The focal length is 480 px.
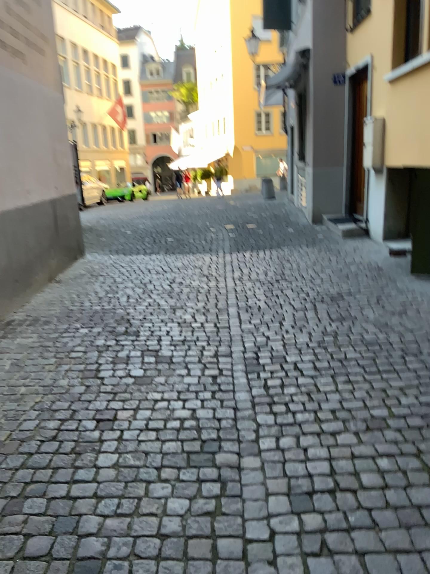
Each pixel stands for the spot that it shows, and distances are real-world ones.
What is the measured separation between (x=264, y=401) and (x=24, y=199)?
11.3ft

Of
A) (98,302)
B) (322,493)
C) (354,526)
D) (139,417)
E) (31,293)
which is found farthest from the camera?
(31,293)

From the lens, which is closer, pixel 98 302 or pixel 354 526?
pixel 354 526

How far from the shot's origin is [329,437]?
2146mm

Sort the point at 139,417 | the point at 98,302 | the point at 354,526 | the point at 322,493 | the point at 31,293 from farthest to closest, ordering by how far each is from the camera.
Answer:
1. the point at 31,293
2. the point at 98,302
3. the point at 139,417
4. the point at 322,493
5. the point at 354,526

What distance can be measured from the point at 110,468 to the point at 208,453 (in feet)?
1.41

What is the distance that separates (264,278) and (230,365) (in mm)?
2012

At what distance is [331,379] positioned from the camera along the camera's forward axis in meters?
2.67

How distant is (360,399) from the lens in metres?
2.43

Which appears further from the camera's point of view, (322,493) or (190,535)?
(322,493)

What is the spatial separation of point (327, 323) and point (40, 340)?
6.92 feet

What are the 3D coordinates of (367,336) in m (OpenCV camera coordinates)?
(1.03, 0.37, 3.19)

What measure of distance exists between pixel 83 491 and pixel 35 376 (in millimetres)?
1174

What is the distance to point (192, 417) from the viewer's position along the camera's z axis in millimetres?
2408

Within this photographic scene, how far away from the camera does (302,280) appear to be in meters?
4.66

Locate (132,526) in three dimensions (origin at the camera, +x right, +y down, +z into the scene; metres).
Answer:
(-0.29, 0.88, 1.71)

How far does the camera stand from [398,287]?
4164mm

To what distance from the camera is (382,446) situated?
204cm

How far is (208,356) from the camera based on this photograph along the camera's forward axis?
3117 millimetres

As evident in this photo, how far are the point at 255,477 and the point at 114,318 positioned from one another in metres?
2.24

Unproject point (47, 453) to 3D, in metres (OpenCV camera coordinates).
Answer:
(-0.76, 0.78, 2.15)

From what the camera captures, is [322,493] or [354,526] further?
[322,493]

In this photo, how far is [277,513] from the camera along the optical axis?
1.73 meters
